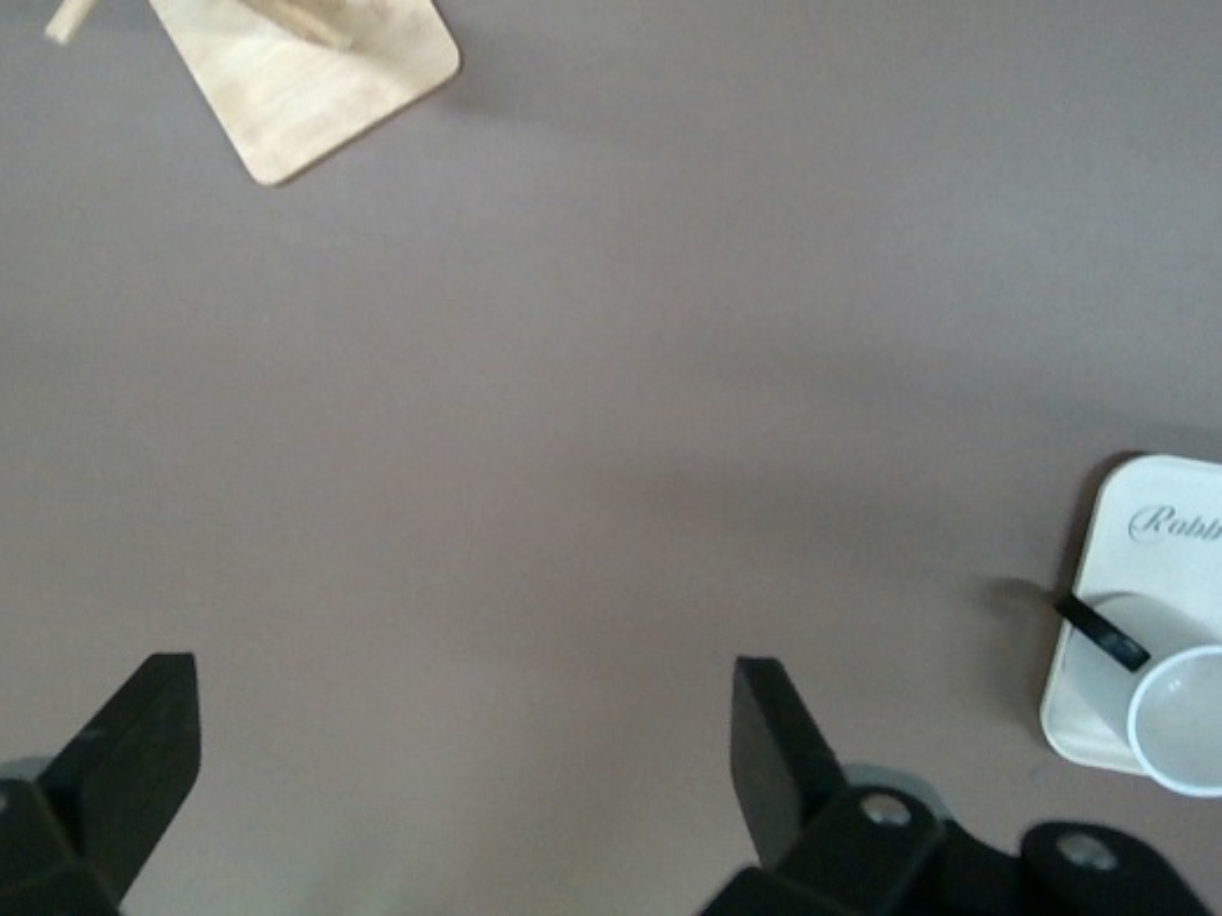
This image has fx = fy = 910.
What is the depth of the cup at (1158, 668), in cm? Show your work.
True span ≈ 11.0 cm
Edge pixels: (1158, 604), (1158, 783)
Span in pixels = 783 − 604 = 179 px
Distance from the camera = focal length × true span / span in pixels = 910 × 11.0 / 179 = 55.9 cm
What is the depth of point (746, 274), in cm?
59.9
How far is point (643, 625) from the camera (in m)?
0.64
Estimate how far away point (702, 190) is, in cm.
59.3
